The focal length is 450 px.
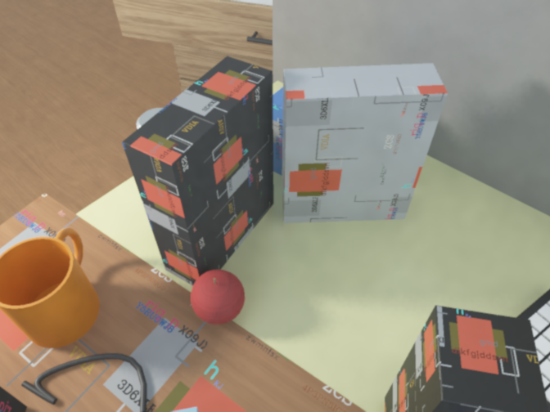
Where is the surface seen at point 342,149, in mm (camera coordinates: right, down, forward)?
(77, -66, 523)

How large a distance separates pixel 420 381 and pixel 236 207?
0.284 metres

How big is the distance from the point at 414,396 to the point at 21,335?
43.5 centimetres

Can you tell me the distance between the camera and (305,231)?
61.4cm

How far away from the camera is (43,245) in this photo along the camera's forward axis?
1.633 ft

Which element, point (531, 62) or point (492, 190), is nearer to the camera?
point (531, 62)

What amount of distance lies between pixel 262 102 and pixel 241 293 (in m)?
0.213

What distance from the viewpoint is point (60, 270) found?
21.11 inches

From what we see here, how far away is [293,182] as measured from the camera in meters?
0.562

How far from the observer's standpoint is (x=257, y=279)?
0.565 metres

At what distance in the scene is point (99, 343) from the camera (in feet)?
1.668

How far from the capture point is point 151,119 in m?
0.428

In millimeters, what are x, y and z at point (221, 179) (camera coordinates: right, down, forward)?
(-57, -28, 478)

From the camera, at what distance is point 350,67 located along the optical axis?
503 mm

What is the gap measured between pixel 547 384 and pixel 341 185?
0.985ft

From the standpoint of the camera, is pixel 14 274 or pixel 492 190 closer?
pixel 14 274
